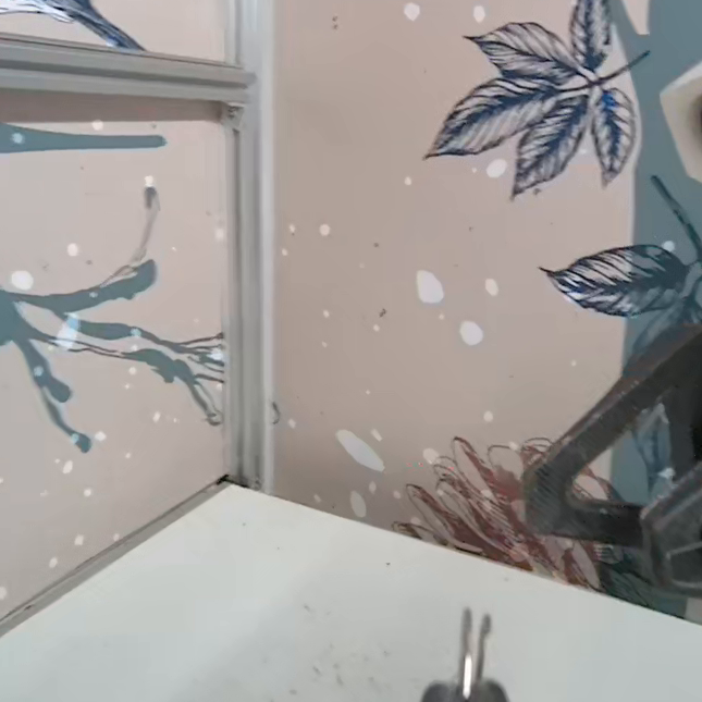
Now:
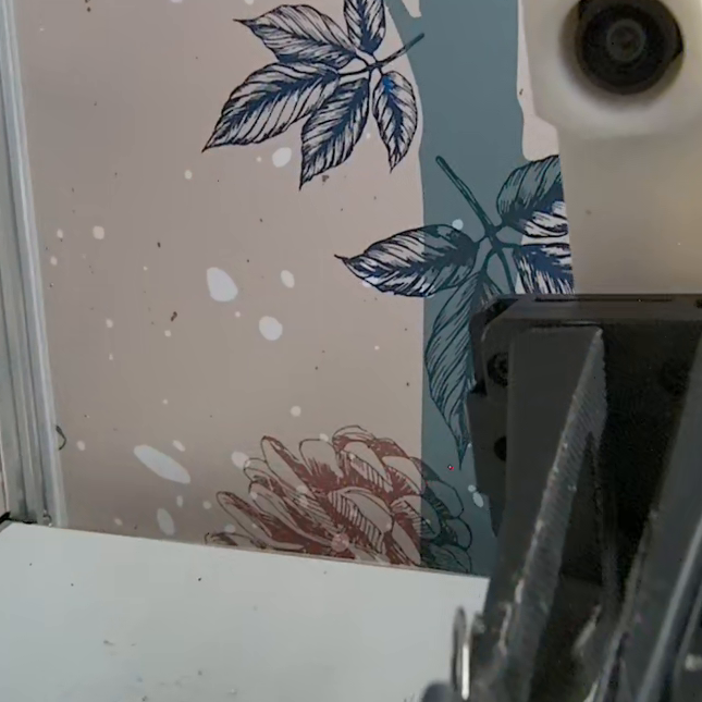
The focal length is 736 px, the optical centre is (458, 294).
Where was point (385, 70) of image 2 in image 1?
[606, 87]
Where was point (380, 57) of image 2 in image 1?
[602, 74]
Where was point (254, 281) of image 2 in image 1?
[460, 286]
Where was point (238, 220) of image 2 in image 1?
[450, 227]
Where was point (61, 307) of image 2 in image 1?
[286, 295]
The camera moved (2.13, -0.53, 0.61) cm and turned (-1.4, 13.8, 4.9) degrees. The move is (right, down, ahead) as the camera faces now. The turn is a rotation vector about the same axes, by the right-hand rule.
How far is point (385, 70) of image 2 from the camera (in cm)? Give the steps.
Match in image 1: (606, 87)
Lens distortion: small, but non-square pixels can throw off triangulation
Depth ≈ 63.8 cm
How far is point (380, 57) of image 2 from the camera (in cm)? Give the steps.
Match in image 1: (602, 74)
Lens distortion: small, but non-square pixels can throw off triangulation
Depth ≈ 63.6 cm
